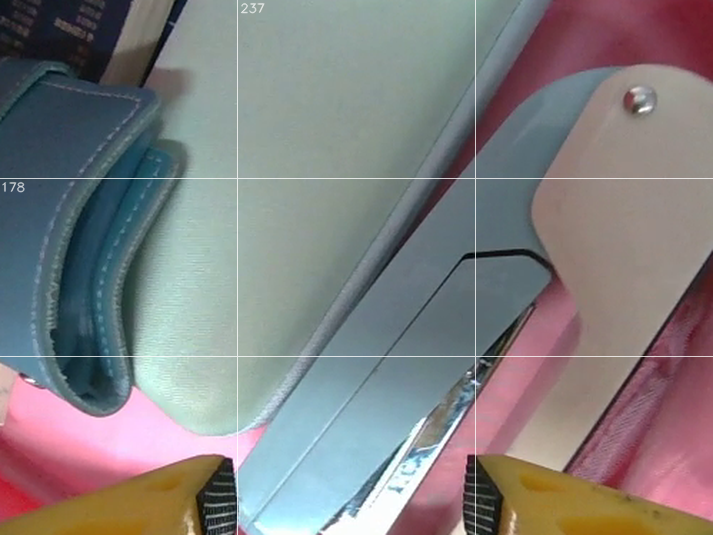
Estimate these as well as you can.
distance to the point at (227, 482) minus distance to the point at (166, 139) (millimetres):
-45
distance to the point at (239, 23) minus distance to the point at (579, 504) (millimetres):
58
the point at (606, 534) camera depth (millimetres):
71
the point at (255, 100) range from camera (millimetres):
129
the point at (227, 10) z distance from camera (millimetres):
131
